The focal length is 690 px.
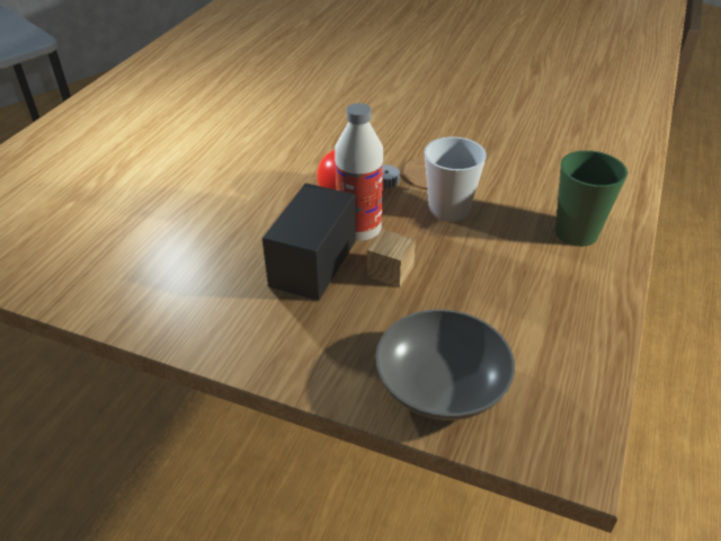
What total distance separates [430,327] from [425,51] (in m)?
0.785

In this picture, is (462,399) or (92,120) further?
(92,120)

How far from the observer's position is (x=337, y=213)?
85.8 cm

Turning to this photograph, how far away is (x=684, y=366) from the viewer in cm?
173.7

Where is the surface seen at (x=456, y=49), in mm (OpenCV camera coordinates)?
(196, -451, 1399)

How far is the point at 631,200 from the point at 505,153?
209 millimetres

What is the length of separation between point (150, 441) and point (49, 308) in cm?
81.0

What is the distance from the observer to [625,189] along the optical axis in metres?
1.034

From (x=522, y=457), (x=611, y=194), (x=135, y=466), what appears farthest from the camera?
(x=135, y=466)

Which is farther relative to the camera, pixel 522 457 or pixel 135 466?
pixel 135 466

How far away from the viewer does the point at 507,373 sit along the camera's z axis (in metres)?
0.737

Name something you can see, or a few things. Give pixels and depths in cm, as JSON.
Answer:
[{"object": "box", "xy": [310, 241], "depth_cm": 81.8}, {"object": "bowl", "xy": [445, 364], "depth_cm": 77.7}, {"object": "gear", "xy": [390, 176], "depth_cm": 103.3}, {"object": "bottle", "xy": [361, 169], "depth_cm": 86.9}]

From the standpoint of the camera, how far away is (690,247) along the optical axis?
2083mm

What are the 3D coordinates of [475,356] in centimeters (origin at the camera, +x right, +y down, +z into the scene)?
(13.1, 9.8, 77.9)

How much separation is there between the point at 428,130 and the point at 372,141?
328 mm

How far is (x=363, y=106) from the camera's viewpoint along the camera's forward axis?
850 millimetres

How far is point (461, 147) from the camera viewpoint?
97.0 cm

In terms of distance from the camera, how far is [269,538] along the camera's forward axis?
1405 millimetres
